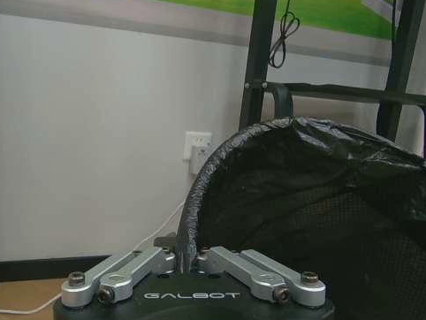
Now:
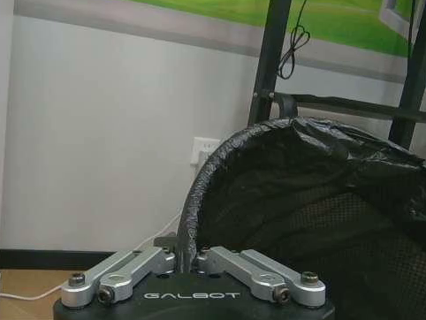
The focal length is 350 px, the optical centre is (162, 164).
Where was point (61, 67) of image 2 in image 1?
[43, 67]
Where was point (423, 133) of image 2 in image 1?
[409, 115]
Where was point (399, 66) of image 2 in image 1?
[383, 49]
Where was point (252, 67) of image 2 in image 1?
[241, 57]
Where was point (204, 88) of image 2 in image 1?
[193, 81]
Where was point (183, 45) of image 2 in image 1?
[169, 37]
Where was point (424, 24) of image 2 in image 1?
[407, 6]
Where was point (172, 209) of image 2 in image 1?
[168, 206]
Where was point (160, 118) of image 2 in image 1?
[150, 115]
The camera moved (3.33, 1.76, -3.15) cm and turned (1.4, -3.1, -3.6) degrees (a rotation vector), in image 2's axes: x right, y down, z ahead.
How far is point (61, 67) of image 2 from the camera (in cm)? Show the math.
Match in image 1: (43, 67)
Lens distortion: small
With the camera's turn undone = (43, 67) rotated by (-1.4, 3.1, 3.6) degrees = (70, 71)
Shift in x = 70 - 61 = 9 px, too small to triangulate
Estimated depth ≈ 91.5 cm
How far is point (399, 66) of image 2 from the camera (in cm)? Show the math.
Match in image 1: (383, 49)
Lens distortion: small
With the camera's turn undone = (383, 49) rotated by (-1.4, 3.1, 3.6) degrees = (416, 69)
Shift in x = 416 - 399 = 17 px
Pixels from centre = 416 - 162 = 254 px
Depth = (focal length * move right - pixels from centre * move ahead) / shift = (350 * 3.33 - 254 * (-3.15)) / 17 = (1165.5 - (-800.1)) / 17 = 1965.6 / 17 = 115.6 cm
